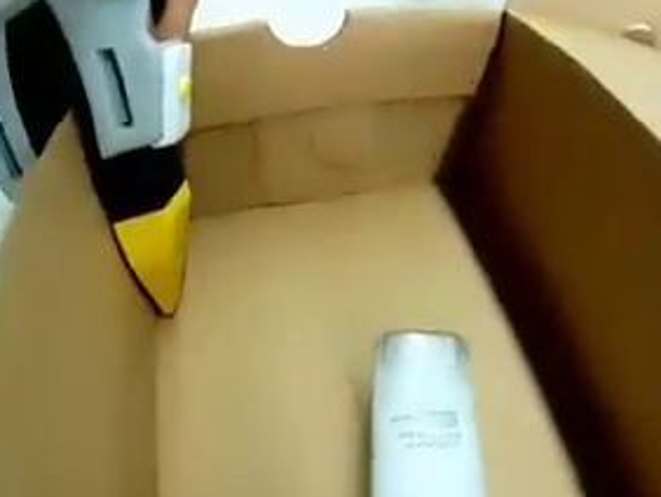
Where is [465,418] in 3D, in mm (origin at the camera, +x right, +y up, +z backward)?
(34, -43, -117)

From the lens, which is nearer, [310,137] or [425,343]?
[425,343]

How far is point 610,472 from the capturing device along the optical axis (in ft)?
0.421

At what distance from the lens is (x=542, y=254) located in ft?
0.557

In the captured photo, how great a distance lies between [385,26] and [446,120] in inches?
2.10

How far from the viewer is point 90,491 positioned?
0.322ft

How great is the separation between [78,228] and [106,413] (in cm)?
5.3

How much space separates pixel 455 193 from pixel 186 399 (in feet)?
0.493

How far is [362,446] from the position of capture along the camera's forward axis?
145mm

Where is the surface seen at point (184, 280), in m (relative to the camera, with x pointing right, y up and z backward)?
(-0.061, -0.011, -0.200)

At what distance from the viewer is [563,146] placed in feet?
0.494

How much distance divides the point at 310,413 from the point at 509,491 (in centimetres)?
6.9

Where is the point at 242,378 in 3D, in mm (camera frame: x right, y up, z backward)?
(-31, -44, -166)

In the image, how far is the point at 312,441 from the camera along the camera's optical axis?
5.81 inches

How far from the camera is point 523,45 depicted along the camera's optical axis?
0.165 meters

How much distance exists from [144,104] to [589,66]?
136 millimetres

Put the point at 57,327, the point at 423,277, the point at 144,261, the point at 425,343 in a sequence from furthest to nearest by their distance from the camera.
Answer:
1. the point at 423,277
2. the point at 144,261
3. the point at 425,343
4. the point at 57,327

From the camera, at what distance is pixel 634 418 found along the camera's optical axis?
0.393ft

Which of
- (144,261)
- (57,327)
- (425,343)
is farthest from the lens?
(144,261)

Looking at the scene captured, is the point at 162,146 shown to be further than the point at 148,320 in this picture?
No

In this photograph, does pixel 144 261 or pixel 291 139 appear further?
pixel 291 139

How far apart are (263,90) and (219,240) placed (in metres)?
0.069

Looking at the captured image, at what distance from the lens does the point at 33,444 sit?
83 millimetres
